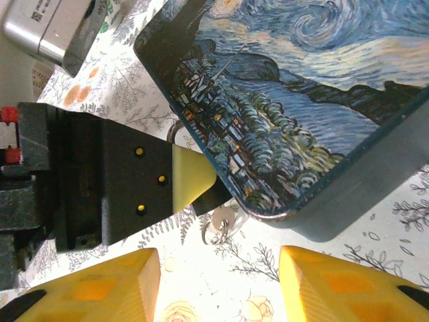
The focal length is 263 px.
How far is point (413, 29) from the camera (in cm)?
8.4
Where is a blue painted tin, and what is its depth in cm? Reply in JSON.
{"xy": [321, 100], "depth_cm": 9.3}
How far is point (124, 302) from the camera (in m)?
0.06
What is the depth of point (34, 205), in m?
0.09
